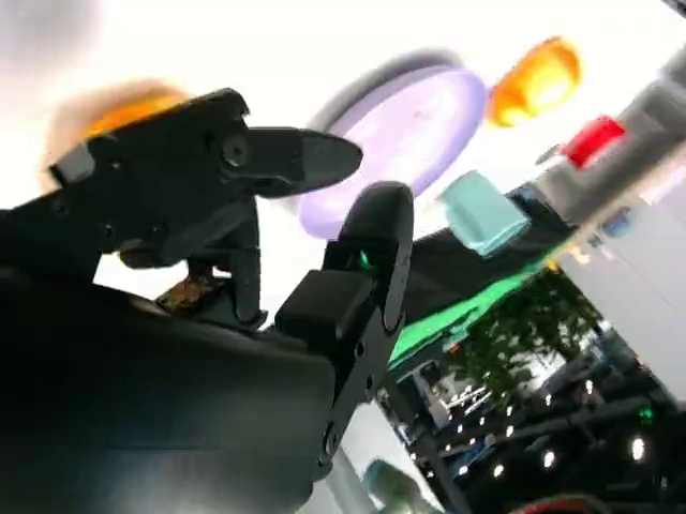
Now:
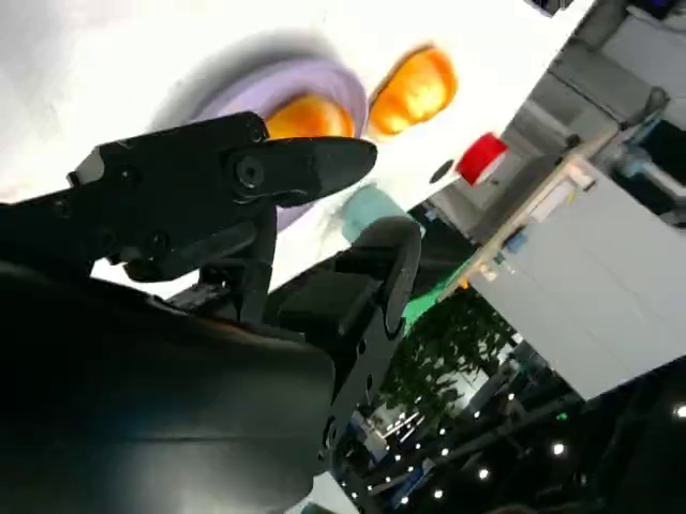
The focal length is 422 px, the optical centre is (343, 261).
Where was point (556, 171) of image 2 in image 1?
[677, 150]
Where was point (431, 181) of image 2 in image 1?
[536, 163]
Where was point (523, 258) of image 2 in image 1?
[623, 243]
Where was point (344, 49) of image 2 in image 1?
[471, 51]
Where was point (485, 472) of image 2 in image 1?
[550, 456]
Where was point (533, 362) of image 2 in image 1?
[618, 352]
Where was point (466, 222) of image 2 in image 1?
[564, 203]
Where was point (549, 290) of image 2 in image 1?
[649, 280]
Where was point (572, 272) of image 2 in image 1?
[681, 263]
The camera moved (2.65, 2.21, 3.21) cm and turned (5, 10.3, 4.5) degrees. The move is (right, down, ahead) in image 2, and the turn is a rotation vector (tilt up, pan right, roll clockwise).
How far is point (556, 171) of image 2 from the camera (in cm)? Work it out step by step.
Same point in image 1: (677, 150)
Lens distortion: small
Corrected for the turn = (677, 150) rotated by (-5, -10.3, -4.5) degrees = (556, 179)
Shift in y = 179 - 171 = 8 px, too small to triangulate
Depth ~ 188.3 cm
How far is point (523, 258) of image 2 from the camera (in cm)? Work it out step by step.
Same point in image 1: (623, 243)
Lens distortion: small
Corrected for the turn = (623, 243) rotated by (-5, -10.3, -4.5) degrees = (523, 263)
Shift in y = 263 - 258 = 5 px, too small to triangulate
Depth ~ 244.6 cm
